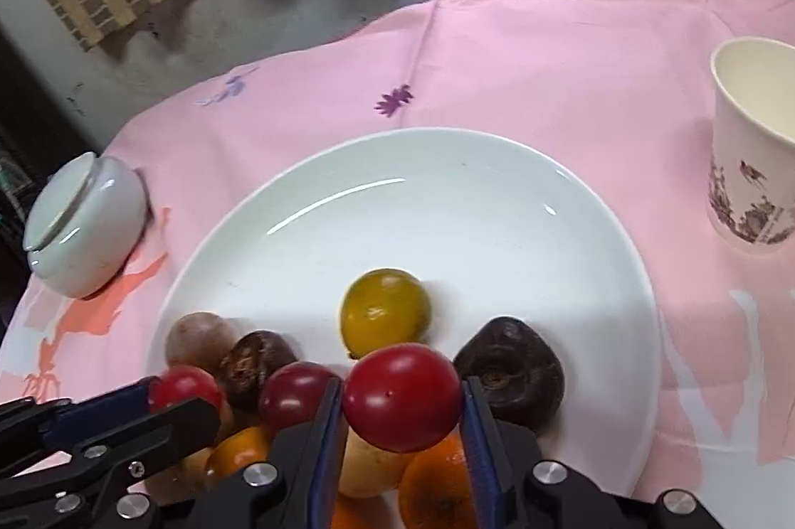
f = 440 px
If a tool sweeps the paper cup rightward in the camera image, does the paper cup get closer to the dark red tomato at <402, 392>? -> no
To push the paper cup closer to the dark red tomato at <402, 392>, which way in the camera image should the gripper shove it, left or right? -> left
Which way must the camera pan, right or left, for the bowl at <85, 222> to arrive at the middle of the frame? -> left
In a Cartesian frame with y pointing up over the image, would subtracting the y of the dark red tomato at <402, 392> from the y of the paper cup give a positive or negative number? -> positive
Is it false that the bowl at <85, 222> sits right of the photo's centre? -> yes
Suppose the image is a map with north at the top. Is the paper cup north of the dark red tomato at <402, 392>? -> yes
